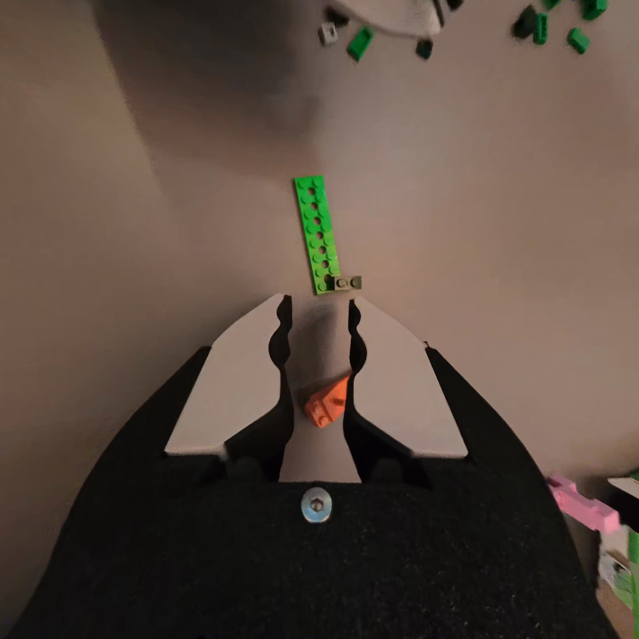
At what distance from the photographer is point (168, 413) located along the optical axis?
0.070m

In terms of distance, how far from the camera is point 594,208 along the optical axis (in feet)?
0.679

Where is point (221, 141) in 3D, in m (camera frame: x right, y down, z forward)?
(-0.050, -0.091, 0.137)

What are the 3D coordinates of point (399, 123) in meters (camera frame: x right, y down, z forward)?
(0.048, -0.117, 0.161)

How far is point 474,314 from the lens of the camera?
18.6 cm

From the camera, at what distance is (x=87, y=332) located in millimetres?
127

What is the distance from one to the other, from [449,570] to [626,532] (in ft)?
0.924

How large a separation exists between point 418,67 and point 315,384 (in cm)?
20.0

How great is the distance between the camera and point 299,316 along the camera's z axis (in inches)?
6.06

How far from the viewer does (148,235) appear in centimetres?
13.1

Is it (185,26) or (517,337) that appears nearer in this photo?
(185,26)

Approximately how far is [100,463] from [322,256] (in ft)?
0.410

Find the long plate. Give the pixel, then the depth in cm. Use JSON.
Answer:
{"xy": [316, 235], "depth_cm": 15.2}

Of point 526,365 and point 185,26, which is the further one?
point 526,365

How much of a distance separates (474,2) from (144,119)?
0.690ft

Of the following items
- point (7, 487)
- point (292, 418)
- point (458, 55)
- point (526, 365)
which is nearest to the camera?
point (292, 418)

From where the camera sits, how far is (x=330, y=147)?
151 millimetres

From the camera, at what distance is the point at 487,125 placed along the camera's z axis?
0.177m
